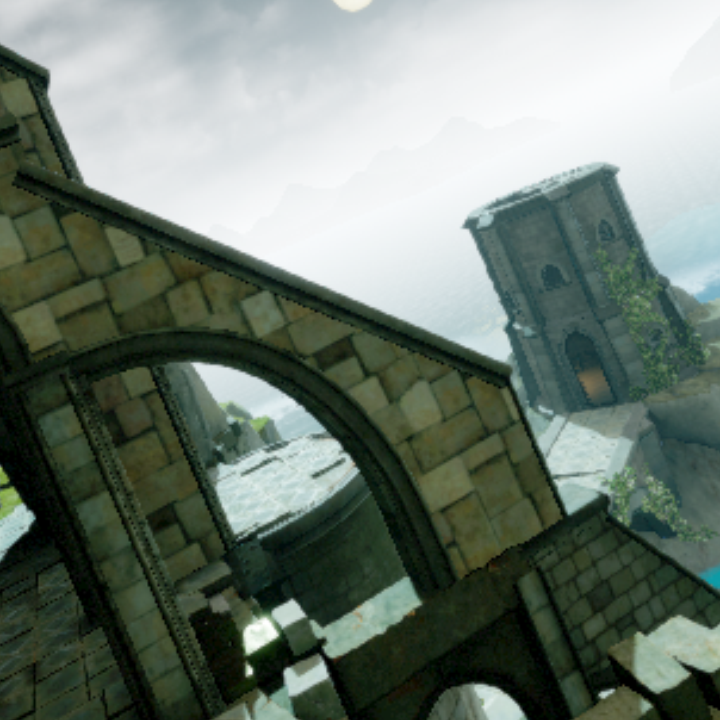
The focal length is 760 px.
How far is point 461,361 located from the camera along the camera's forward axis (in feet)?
36.4

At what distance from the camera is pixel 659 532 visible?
33.2m

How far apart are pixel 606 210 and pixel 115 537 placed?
102 feet

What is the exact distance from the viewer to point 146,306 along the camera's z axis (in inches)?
368

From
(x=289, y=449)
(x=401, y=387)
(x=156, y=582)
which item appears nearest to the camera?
(x=156, y=582)

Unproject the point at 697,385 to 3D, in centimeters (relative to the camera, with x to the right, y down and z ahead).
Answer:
(1372, 64, 3445)

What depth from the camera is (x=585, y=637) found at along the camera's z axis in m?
12.1

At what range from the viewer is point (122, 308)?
924 centimetres

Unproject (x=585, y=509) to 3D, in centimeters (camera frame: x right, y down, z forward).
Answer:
(312, 199, 1196)

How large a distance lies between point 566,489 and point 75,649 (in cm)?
817

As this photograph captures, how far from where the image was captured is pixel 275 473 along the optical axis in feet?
58.8

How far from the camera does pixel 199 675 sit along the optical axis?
9.83 meters

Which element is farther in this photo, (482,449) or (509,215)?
(509,215)

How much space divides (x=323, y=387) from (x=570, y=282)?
27.1 meters

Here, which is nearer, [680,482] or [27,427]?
[27,427]

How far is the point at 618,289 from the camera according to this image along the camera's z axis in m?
35.4

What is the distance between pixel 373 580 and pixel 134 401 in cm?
595

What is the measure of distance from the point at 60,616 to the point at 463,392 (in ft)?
28.8

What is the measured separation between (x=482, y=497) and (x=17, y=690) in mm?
7737

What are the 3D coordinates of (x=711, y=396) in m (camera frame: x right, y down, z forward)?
(13.79, 1.08, 33.36)

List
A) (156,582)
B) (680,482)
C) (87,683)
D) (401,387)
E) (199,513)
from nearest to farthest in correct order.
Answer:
(156,582)
(401,387)
(87,683)
(199,513)
(680,482)

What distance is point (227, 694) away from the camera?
1033 centimetres
